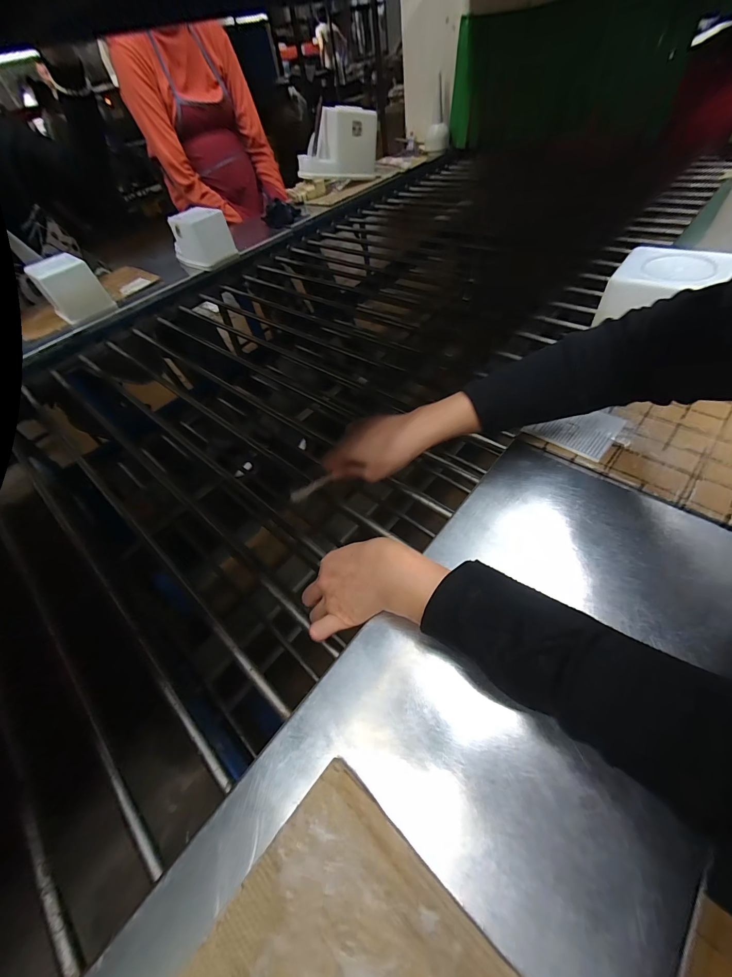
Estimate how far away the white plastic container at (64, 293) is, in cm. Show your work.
Edges: (47, 258), (94, 319)
True size ≈ 17.0 cm
Apparent size = √((94 − 47)² + (319 − 258)²) = 77 px
Focal length ≈ 340 px
Distance from the camera = focal length × true size / apparent size = 340 × 17.0 / 77 = 75.1 cm
